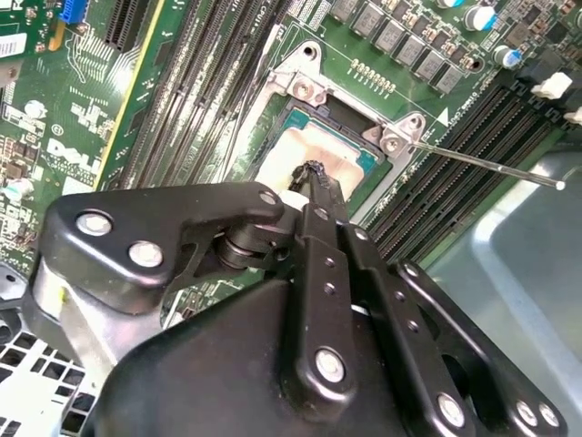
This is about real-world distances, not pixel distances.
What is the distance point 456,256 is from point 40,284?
0.185 meters

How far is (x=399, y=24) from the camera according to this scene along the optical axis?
0.462 feet

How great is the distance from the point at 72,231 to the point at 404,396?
0.072m

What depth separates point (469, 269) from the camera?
18.2 cm

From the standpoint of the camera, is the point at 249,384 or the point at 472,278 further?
the point at 472,278

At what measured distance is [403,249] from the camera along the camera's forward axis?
7.77 inches

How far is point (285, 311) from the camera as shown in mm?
81

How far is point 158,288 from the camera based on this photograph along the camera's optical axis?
0.069 m

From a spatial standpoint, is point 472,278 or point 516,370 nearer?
point 516,370

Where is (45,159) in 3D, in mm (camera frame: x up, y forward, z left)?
(27, 175, 120)

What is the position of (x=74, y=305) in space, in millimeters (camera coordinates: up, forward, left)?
(-17, 68, 41)

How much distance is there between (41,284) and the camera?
0.074 metres

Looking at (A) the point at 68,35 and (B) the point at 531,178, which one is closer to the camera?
(B) the point at 531,178

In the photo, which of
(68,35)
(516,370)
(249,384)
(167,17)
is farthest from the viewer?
(68,35)

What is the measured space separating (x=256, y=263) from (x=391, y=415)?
0.060 metres

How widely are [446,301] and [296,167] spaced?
87 mm

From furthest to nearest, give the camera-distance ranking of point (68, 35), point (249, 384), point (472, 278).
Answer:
point (472, 278)
point (68, 35)
point (249, 384)

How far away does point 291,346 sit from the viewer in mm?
67

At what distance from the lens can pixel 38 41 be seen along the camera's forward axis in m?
0.128

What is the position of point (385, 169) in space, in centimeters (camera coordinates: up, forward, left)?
(2.2, 17.4, -4.6)

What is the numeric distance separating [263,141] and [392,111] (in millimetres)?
59

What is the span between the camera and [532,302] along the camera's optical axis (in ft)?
0.485

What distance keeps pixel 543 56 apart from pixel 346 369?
0.148 meters
